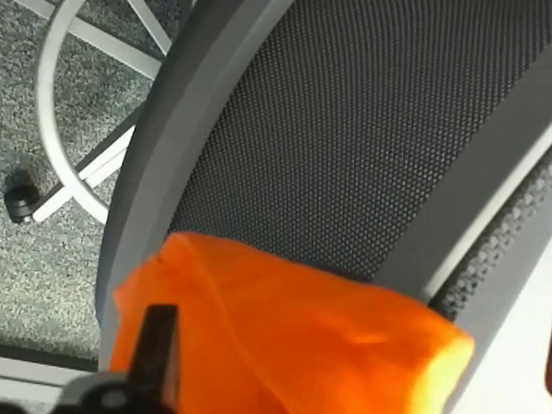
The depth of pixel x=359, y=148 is 35.3 centimeters.
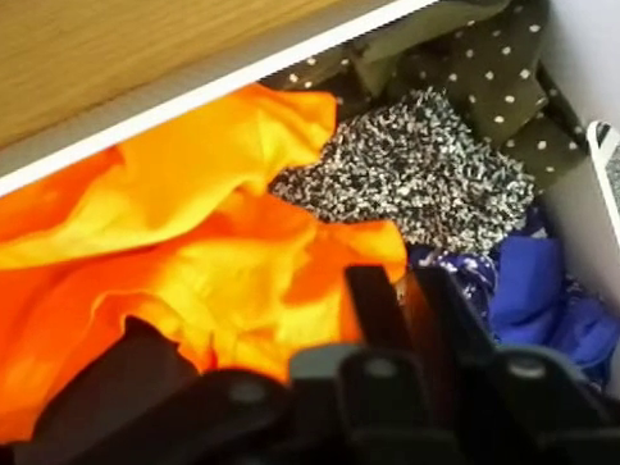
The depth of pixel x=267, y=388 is 12.3 centimeters.
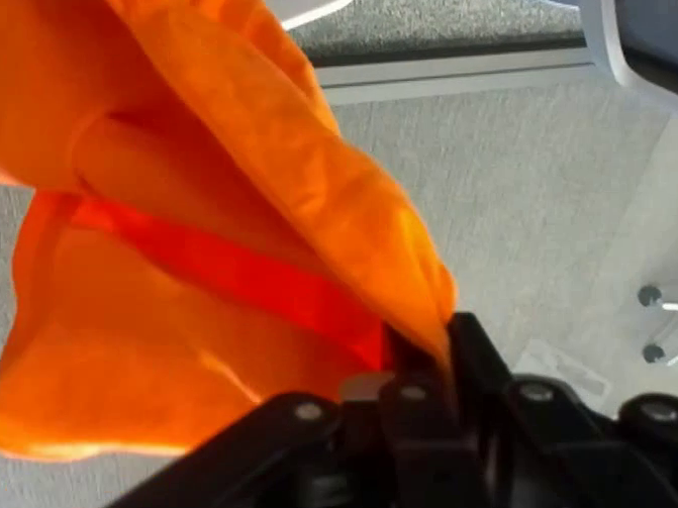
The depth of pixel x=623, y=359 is 292.9 centimeters.
